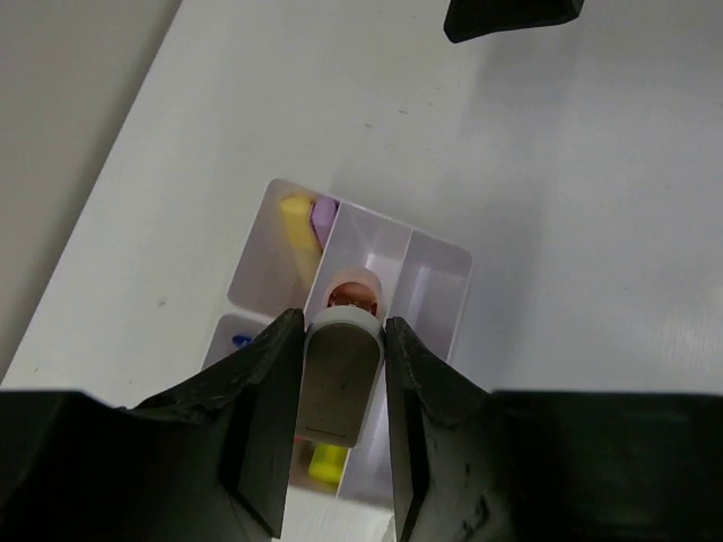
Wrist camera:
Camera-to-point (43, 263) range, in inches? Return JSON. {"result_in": 19.1}
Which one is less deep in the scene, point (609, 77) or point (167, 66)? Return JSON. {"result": "point (609, 77)"}
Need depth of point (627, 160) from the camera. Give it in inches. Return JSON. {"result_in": 15.7}
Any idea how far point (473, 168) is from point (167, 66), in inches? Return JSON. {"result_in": 15.4}
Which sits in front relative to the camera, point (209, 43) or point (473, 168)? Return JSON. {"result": "point (473, 168)"}
